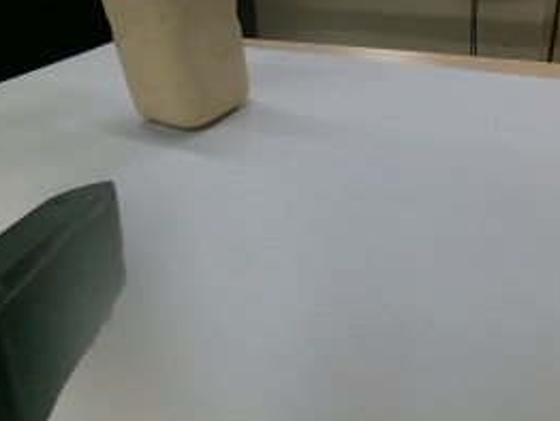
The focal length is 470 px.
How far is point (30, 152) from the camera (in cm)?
37.6
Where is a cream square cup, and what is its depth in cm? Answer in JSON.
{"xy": [172, 18], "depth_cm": 32.7}
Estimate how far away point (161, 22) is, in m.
0.326
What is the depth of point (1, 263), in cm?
6.1
